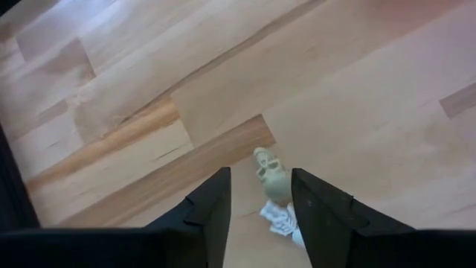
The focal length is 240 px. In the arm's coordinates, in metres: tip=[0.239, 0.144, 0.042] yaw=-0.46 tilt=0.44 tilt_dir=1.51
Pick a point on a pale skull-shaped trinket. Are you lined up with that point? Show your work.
Pale skull-shaped trinket: at (273, 177)
Going straight down, the gripper lands at: (268, 170)
Gap right in the picture ≈ 0.003 m
Gap up in the picture ≈ -0.004 m
Picture right, in the arm's axes = (cos(yaw), sin(yaw)) = (cos(-0.46), sin(-0.46)) = (0.896, -0.444)
Picture up, in the arm's axes = (-sin(yaw), cos(yaw)) = (0.444, 0.896)
Move = gap right × picture right + gap up × picture up = 0.003 × (0.896, -0.444) + (-0.004) × (0.444, 0.896) = (0.001, -0.005) m
Goal = tip + move = (0.239, 0.144) + (0.001, -0.005) = (0.240, 0.139) m
Distance to move = √(0.001² + (-0.005)²) = 0.005 m
Lined up (within 0.02 m)? 0.005 < 0.02, so yes
